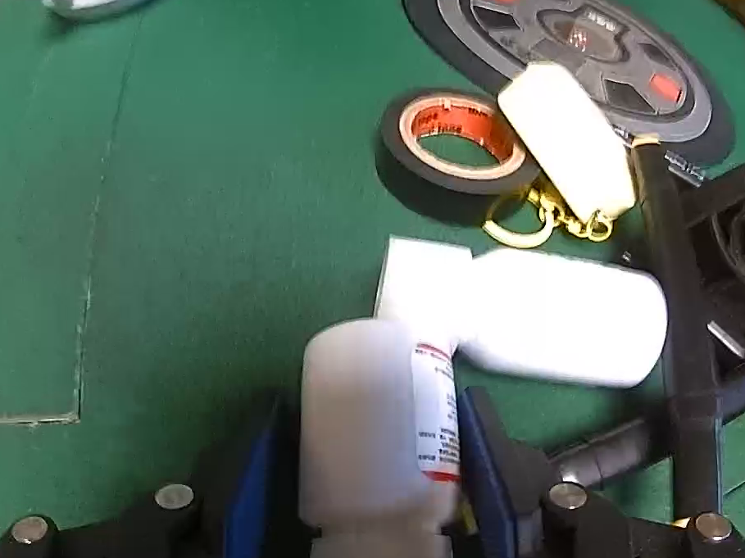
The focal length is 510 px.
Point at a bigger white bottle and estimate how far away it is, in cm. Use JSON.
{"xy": [560, 317], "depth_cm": 11.9}
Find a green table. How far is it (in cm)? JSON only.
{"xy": [68, 223], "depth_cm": 15.1}
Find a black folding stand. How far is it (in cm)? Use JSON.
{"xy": [683, 288], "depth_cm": 12.5}
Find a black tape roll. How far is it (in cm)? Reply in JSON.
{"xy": [453, 149], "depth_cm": 19.3}
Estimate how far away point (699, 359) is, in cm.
11.1
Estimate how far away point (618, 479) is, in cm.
11.4
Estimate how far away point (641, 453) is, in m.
0.114
